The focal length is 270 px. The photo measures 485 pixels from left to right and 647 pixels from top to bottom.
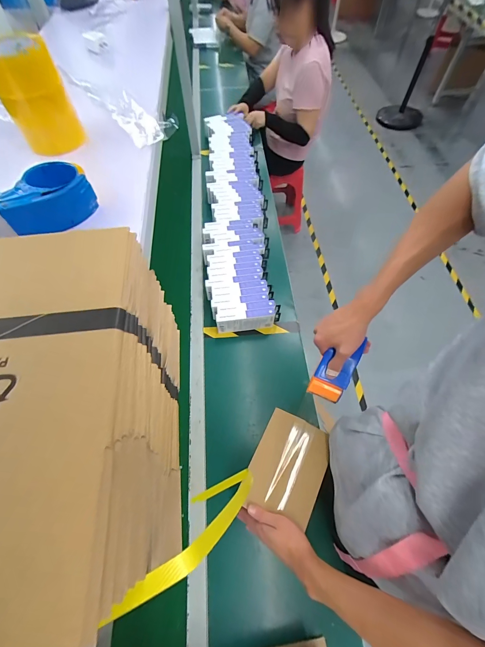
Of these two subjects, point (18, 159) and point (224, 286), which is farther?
point (224, 286)

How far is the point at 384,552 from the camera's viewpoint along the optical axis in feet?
1.193

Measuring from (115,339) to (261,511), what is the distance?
473mm

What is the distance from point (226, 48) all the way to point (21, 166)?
229.9 centimetres

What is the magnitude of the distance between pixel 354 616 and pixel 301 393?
1.527 feet

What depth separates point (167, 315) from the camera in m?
0.268

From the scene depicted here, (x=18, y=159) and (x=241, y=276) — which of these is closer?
(x=18, y=159)

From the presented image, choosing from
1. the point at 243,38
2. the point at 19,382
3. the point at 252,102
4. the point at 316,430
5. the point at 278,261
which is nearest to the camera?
the point at 19,382

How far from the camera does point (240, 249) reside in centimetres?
96.2

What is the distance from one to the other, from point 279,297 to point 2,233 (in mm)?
725

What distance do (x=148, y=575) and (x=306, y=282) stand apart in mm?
2113

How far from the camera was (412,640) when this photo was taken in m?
0.288

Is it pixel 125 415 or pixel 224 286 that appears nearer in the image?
pixel 125 415

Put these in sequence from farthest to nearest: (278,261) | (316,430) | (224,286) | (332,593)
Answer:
(278,261), (224,286), (316,430), (332,593)

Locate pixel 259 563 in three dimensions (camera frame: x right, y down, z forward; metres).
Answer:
(0.041, 0.595, 0.624)

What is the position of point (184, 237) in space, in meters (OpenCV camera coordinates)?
(-0.328, -0.464, 1.570)

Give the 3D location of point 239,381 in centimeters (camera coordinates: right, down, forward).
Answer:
(-0.9, 17.5, 78.2)

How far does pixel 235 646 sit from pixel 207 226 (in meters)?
1.139

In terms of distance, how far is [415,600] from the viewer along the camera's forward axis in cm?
35.2

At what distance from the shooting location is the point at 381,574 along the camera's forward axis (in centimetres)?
38.7

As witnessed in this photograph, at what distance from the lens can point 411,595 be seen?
0.359 meters

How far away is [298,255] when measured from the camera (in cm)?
221.1

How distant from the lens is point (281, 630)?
53.5cm
